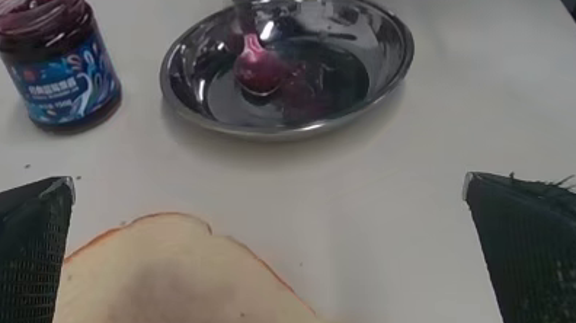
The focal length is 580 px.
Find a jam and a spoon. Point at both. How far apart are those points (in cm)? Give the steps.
Jam: at (41, 18), depth ≈ 29.6 cm
Spoon: at (258, 67), depth ≈ 33.8 cm
Difference across the image ≈ 11.7 cm
Depth difference = 33.8 - 29.6 = 4.2 cm
Total distance = √(difference across the image² + depth difference²) = √(11.7² + 4.2²) = 12.4 cm
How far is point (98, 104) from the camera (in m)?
0.333
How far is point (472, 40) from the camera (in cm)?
34.3
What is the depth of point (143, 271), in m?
0.236
